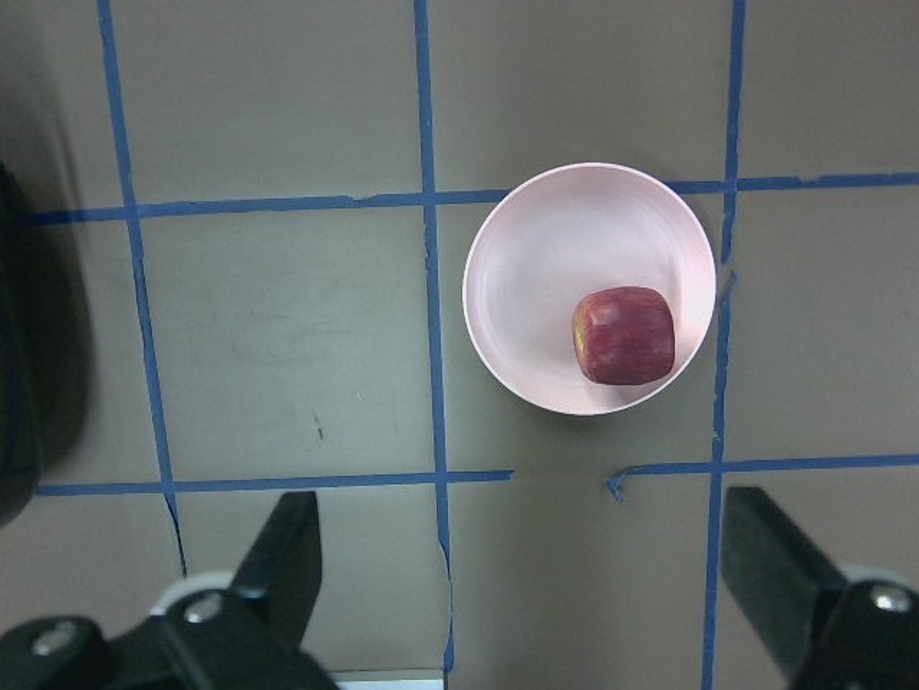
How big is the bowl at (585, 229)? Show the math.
Real span ≈ 19.7 cm
Opposite edges: (588, 163), (588, 414)
Span in the image = 414 − 163 = 251 px
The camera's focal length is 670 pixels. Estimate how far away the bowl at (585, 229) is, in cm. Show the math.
Distance = focal length × real span ÷ span in the image = 670 × 19.7 ÷ 251 = 52.6 cm
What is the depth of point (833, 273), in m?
0.545
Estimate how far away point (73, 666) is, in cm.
8.8
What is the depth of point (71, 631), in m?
0.094
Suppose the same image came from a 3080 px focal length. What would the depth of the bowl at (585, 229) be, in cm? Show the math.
Distance = focal length × real span ÷ span in the image = 3080 × 19.7 ÷ 251 = 241.7 cm
